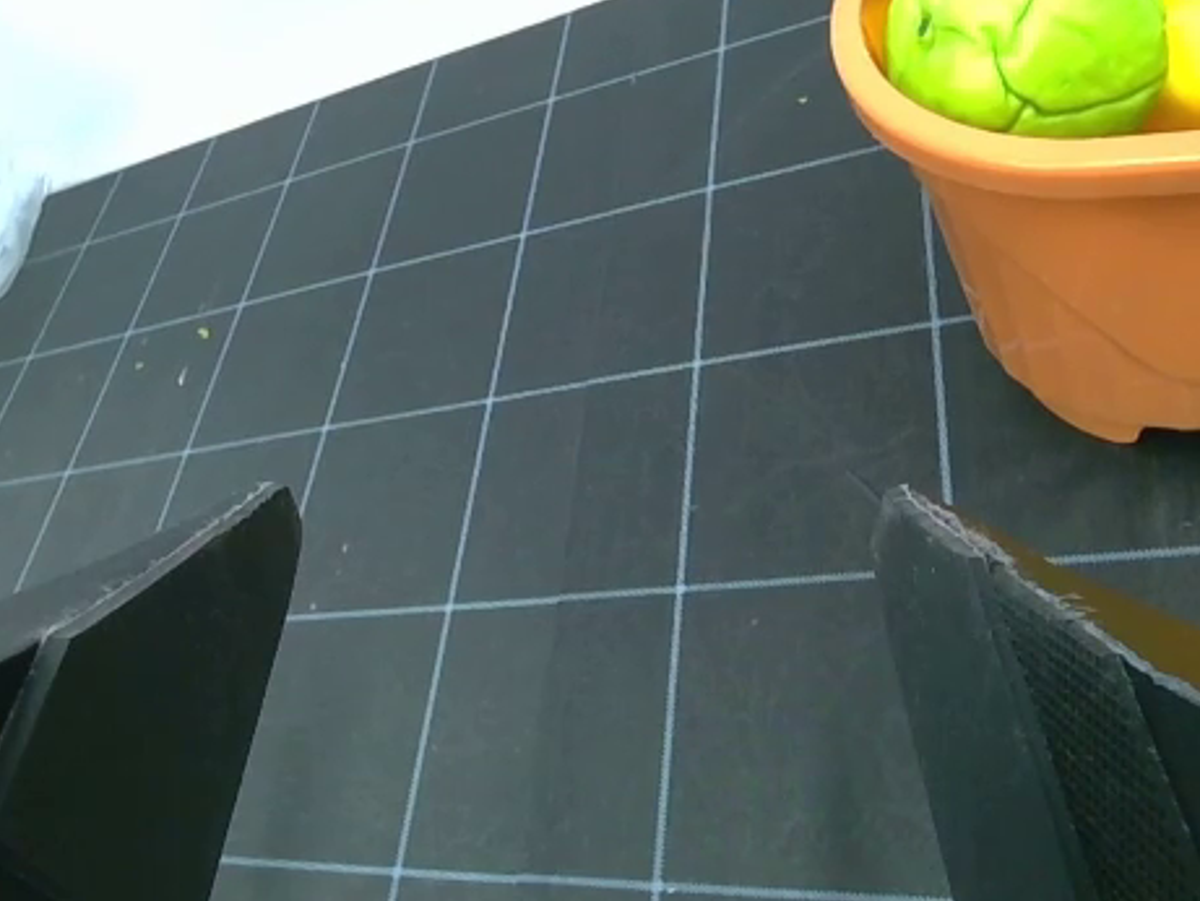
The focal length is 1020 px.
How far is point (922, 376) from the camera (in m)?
0.403
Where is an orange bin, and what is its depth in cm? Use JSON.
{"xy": [1118, 295], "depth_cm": 26.7}
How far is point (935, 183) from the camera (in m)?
0.273
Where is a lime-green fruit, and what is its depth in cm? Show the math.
Position in the image: (1029, 32)
Endpoints: (883, 31), (1164, 31)
Size in pixels = 1164 − 883 = 281 px
True size ≈ 6.9 cm
Distance from the camera = focal length × true size / size in pixels = 1020 × 6.9 / 281 = 25.0 cm
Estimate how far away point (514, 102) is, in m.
0.629
